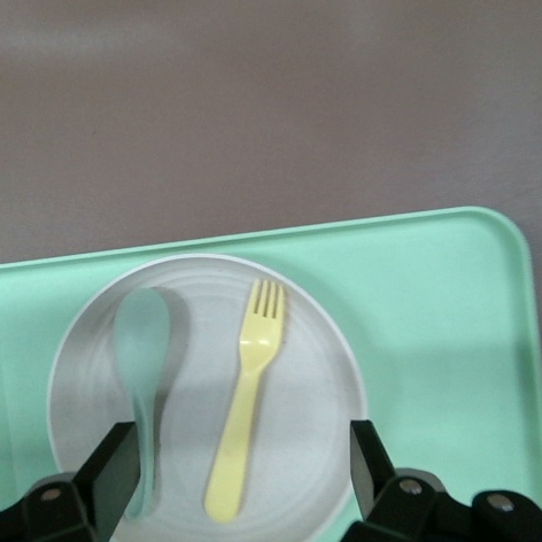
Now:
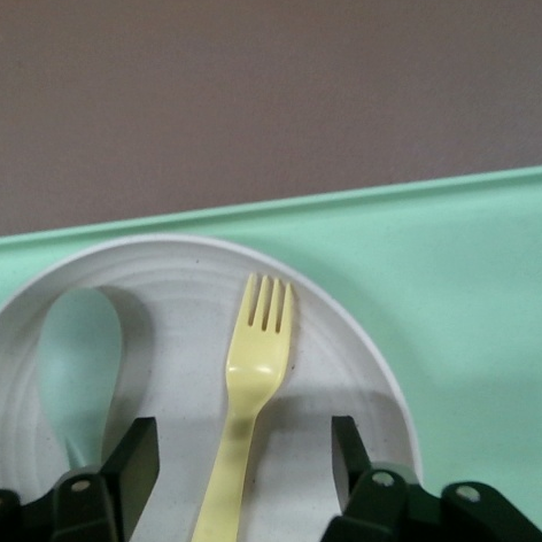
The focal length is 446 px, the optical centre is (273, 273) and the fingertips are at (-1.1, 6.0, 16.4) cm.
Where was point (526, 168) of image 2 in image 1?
[439, 209]
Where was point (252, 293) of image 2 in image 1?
[256, 292]
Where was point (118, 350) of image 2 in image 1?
[167, 332]
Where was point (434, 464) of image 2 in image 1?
[376, 407]
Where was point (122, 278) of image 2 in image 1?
[168, 281]
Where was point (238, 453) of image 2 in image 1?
[247, 400]
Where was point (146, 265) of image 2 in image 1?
[185, 273]
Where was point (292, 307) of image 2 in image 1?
[283, 301]
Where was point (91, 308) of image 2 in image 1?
[149, 302]
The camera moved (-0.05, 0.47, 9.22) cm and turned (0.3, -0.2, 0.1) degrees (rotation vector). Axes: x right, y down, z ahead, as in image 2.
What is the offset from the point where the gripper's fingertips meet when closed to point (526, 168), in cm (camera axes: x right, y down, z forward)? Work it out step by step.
Same point in image 1: (439, 209)
Lens distortion: small
Without the rotation = (439, 209) rotated by (-0.3, 0.2, -0.1) degrees = (441, 211)
Shift in x = 441 - 526 = -85 px
Pixels from centre = 441 - 273 = 168 px
Depth = (focal length * move right - pixels from centre * move ahead) / shift = (446 * (-0.05) - 168 * 9.22) / (-85) = (-22.3 - 1548.96) / (-85) = -1571.26 / (-85) = 18.5 cm
Right of the camera = (x - centre x) * depth / focal length = (526 - 273) * 18.5 / 446 = 10.5 cm
Down from the camera = (y - centre y) * depth / focal length = (168 - 273) * 18.5 / 446 = -4.4 cm
From the fingertips = (right, down, depth) - fingertips = (10.5, -4.4, 18.5) - (-1.1, 6.0, 16.4) = (11.6, -10.4, 2.1) cm
Between the fingers? no
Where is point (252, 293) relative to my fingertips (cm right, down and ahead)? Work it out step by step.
Same point in image 1: (256, 292)
Lens distortion: small
Without the rotation = (256, 292) rotated by (-0.3, 0.2, -0.1) degrees = (258, 294)
Shift in x = 258 - 252 = 6 px, too small to triangulate
Estimated depth ~ 18.4 cm
Right of the camera = (x - centre x) * depth / focal length = (252 - 273) * 18.4 / 446 = -0.9 cm
Down from the camera = (y - centre y) * depth / focal length = (293 - 273) * 18.4 / 446 = 0.8 cm
From the fingertips = (right, down, depth) - fingertips = (-0.9, 0.8, 18.4) - (-1.1, 6.0, 16.4) = (0.2, -5.2, 2.0) cm
Between the fingers? no
